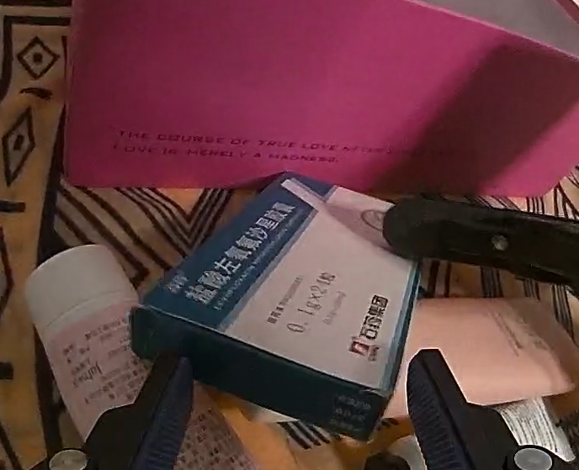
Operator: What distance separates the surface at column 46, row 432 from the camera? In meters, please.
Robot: 0.135
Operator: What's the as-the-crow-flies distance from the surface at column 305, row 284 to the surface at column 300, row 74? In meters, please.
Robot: 0.078
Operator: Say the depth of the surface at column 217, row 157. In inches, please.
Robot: 8.1
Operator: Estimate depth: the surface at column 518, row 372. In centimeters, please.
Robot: 18.4
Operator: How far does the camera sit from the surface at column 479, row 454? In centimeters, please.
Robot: 7.8
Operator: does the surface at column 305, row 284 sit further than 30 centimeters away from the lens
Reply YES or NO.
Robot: NO
